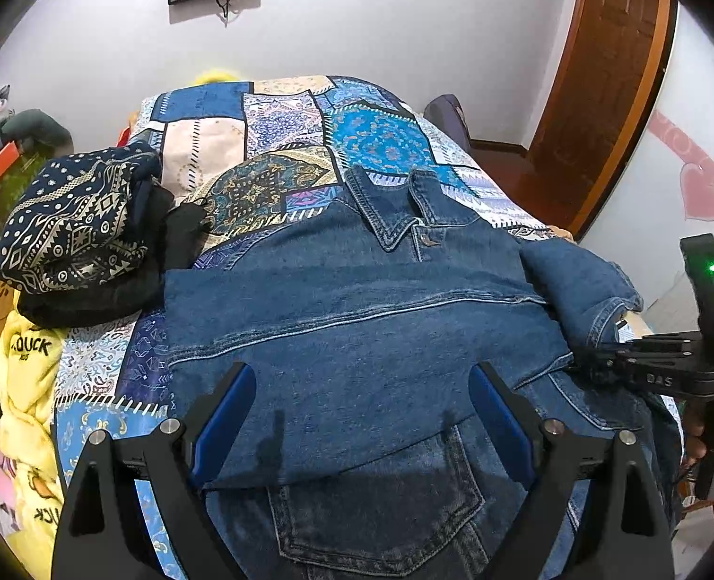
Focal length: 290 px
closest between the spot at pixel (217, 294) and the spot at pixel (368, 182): the spot at pixel (217, 294)
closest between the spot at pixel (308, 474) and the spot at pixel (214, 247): the spot at pixel (308, 474)
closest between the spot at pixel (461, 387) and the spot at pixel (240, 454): the spot at pixel (240, 454)
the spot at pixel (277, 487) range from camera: 126 mm
